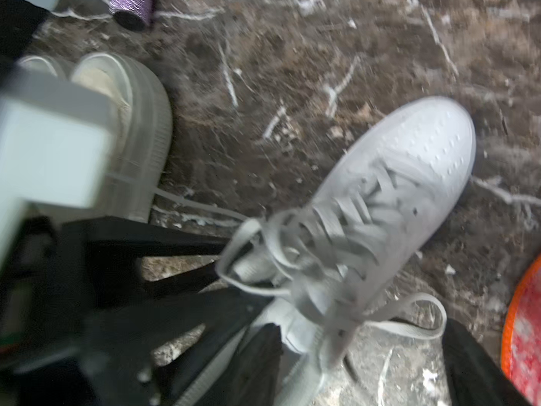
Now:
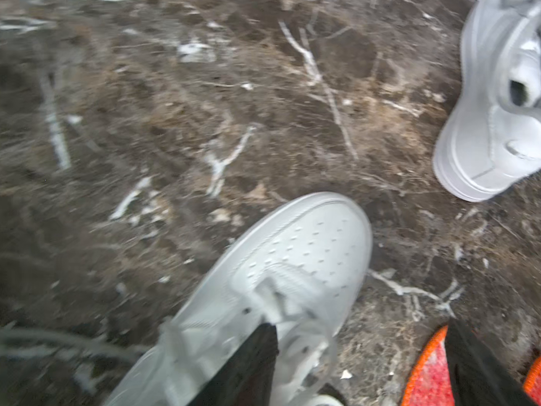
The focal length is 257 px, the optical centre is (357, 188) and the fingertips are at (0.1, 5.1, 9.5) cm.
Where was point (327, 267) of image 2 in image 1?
[431, 153]
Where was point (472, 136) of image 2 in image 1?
out of view
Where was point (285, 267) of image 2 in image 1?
[393, 152]
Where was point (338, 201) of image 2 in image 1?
[440, 102]
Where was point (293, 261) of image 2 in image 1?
[400, 148]
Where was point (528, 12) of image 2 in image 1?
out of view
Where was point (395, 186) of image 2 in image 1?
[501, 94]
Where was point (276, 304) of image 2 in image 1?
[387, 176]
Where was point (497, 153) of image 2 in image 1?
out of view
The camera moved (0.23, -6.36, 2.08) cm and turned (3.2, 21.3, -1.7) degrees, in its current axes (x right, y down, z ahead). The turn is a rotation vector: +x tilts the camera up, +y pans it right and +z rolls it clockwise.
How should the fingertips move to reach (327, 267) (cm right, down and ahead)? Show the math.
Same point in image 1: (431, 153)
Lens distortion: small, but non-square pixels can throw off triangulation
Depth by eye ≈ 17.5 cm
Right of the camera ≈ -2.0 cm
Down from the camera ≈ 5.0 cm
Offset = (right, down, depth) − fingertips = (-2.0, 5.0, 17.5) − (0.1, 5.1, 9.5) = (-2.1, -0.1, 8.0) cm
Between the fingers? no
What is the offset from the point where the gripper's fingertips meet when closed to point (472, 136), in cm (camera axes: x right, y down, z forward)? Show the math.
Same point in image 1: out of view, so can't triangulate
Depth by eye ≈ 21.5 cm
Right of the camera ≈ 9.6 cm
Down from the camera ≈ -4.1 cm
Offset = (right, down, depth) − fingertips = (9.6, -4.1, 21.5) − (0.1, 5.1, 9.5) = (9.5, -9.2, 12.0) cm
Between the fingers? no
